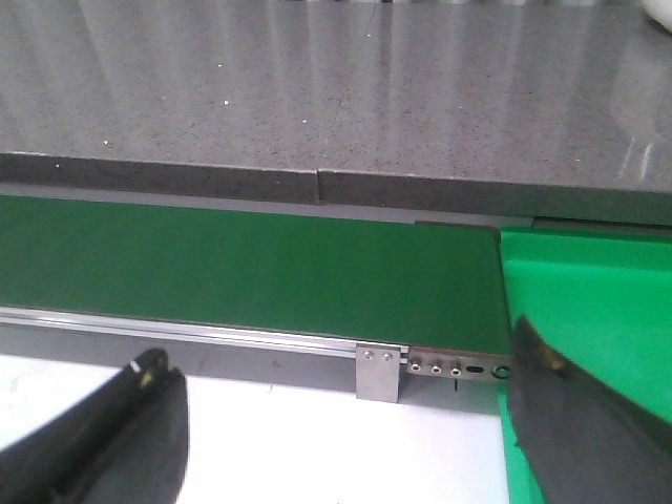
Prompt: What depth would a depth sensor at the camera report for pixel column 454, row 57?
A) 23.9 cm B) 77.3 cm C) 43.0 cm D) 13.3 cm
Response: B

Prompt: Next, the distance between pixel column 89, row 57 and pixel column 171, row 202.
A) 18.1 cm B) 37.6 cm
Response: B

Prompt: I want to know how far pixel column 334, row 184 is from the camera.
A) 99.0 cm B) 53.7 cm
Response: B

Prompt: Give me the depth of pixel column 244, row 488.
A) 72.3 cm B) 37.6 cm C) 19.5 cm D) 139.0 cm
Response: B

